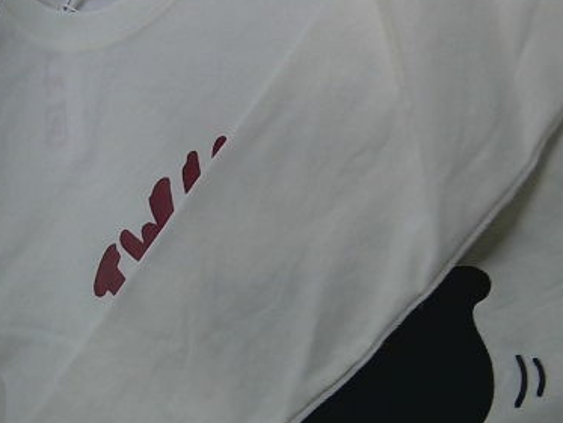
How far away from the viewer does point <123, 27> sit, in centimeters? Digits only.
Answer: 44.0
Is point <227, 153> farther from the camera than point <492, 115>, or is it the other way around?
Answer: point <227, 153>
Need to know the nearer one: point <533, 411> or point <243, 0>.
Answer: point <533, 411>
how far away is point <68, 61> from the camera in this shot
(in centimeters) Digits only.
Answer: 45.8
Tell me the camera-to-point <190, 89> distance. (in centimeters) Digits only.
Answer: 40.9
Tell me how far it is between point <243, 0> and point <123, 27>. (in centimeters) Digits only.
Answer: 8.6
